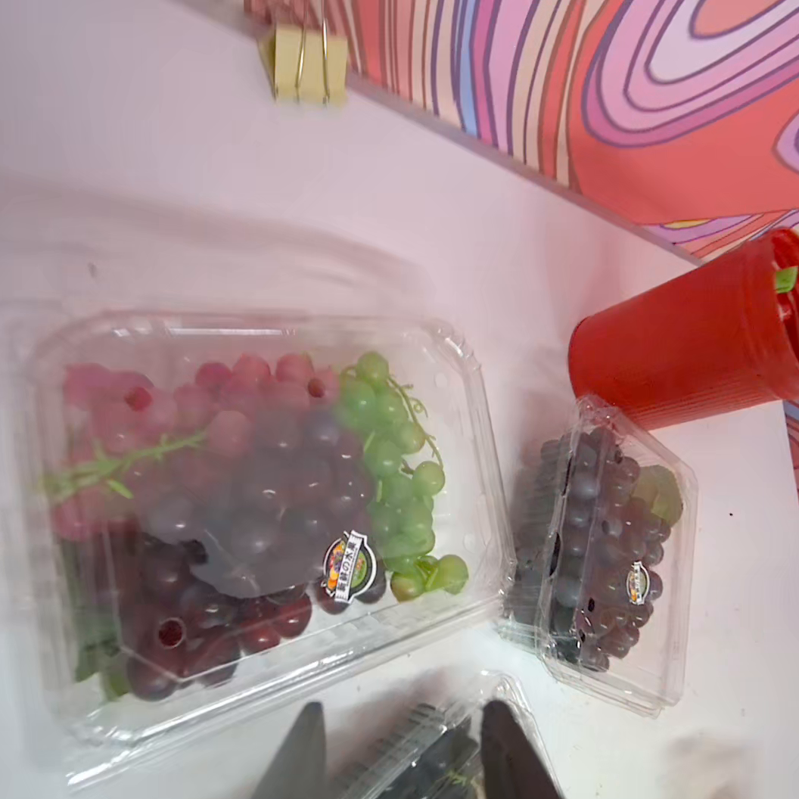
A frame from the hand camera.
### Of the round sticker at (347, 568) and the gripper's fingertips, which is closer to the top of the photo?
The round sticker at (347, 568).

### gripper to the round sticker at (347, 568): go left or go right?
Left.

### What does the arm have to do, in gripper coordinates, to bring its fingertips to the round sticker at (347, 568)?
1.0 inches to the left, 2.6 inches down, 4.8 inches forward.

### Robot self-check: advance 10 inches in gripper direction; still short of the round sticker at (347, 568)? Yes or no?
No.

